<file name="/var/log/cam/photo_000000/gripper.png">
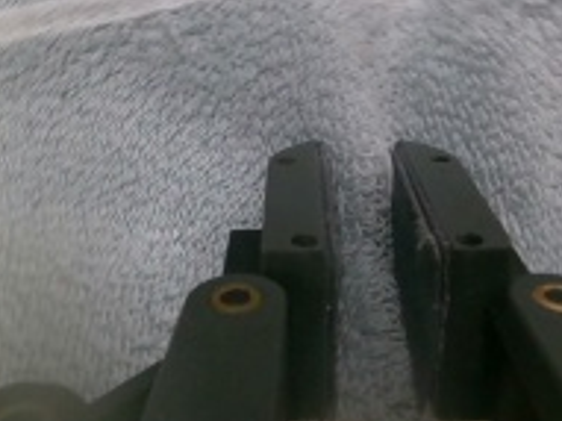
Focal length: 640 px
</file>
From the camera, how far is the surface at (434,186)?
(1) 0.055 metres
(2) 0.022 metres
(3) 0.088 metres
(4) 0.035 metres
3
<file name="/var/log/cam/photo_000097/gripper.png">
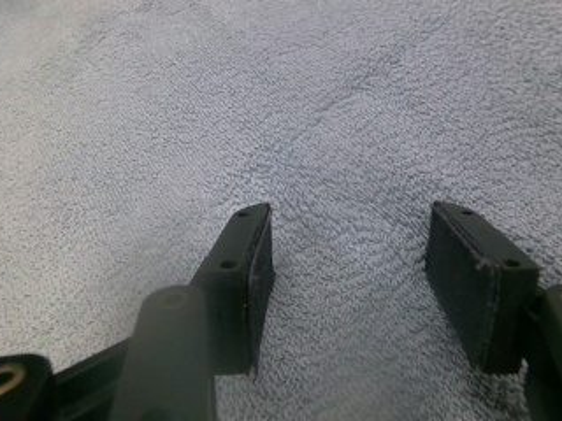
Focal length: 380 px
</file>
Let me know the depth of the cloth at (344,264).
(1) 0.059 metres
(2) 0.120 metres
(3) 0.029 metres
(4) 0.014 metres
2
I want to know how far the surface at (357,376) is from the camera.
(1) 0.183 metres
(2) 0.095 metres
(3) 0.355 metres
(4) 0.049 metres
2
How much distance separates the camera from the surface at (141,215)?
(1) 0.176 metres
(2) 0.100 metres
1
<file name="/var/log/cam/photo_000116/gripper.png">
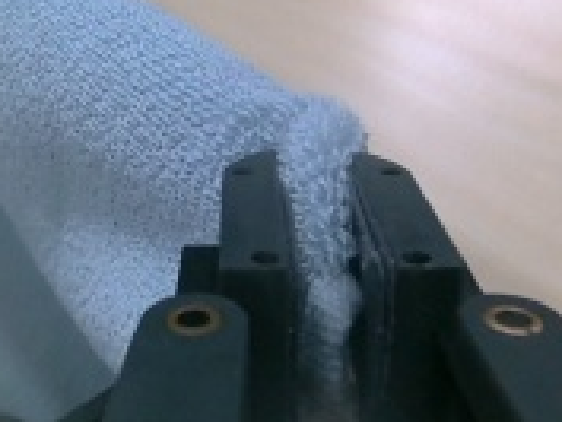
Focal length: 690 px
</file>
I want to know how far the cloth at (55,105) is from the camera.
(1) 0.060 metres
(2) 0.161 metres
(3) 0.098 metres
2
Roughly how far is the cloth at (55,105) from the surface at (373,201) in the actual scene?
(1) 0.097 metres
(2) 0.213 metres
1
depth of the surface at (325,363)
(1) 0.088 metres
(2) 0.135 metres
1
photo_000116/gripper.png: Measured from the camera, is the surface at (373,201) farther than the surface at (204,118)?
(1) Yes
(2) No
2
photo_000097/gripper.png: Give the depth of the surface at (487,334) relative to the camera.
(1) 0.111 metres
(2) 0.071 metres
2
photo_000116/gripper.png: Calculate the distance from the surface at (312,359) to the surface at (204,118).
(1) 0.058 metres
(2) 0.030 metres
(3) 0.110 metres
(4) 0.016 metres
1
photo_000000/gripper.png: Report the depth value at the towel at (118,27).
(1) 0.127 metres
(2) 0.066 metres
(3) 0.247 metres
1
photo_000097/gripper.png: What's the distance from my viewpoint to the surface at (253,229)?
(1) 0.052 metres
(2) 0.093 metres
2
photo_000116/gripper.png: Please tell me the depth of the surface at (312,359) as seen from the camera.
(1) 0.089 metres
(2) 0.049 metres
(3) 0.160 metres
1
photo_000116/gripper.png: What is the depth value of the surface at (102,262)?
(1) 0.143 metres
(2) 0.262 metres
1
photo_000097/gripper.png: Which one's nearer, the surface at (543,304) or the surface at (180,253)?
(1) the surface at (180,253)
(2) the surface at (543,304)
2
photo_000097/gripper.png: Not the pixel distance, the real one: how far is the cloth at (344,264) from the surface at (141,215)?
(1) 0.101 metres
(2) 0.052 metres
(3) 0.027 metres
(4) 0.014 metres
1
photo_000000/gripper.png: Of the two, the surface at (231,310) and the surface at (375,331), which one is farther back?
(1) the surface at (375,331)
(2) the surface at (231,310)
1
